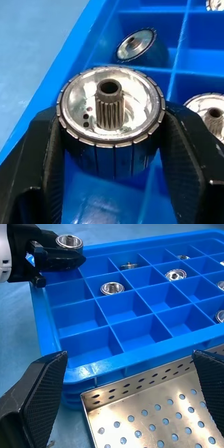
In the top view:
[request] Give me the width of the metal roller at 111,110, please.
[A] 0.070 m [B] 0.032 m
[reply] B
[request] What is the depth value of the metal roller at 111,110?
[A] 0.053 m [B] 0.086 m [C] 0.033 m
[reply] B
